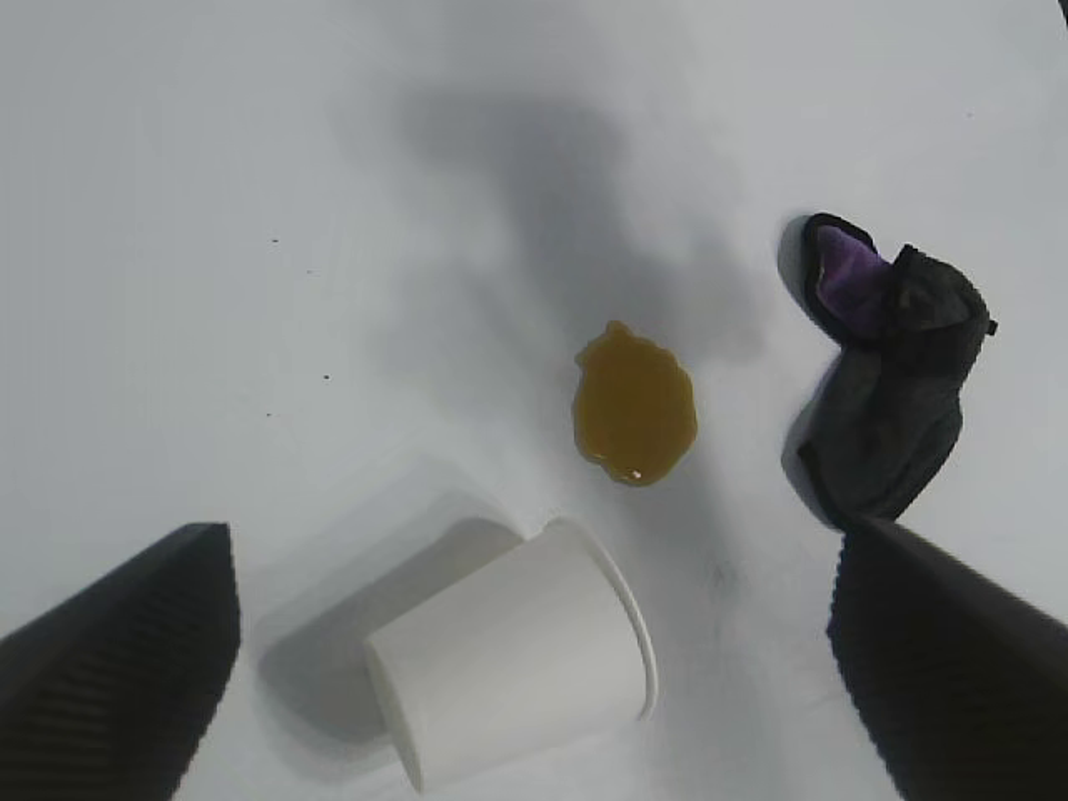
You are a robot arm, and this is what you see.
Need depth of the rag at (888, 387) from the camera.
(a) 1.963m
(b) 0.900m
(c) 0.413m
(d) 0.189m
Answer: (c)
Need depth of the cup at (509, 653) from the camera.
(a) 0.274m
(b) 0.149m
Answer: (a)
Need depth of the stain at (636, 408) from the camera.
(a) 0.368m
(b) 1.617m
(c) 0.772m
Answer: (a)
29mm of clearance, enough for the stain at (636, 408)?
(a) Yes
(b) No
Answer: (b)
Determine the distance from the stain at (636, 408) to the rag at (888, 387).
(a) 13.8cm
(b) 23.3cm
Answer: (a)
